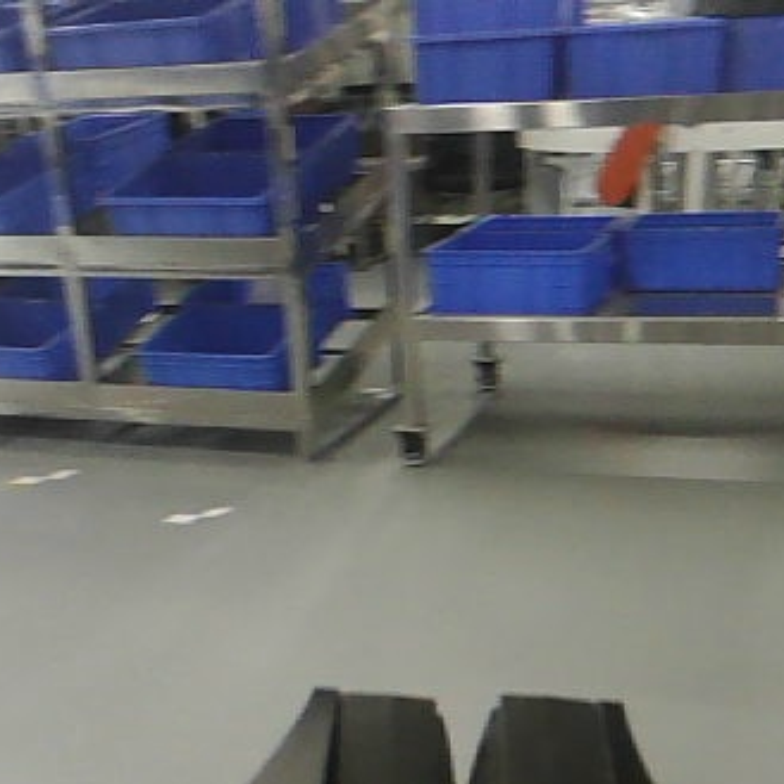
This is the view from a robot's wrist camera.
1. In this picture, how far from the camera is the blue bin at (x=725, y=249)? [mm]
I'd estimate 2976 millimetres.
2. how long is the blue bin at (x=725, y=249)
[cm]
around 38.3 centimetres
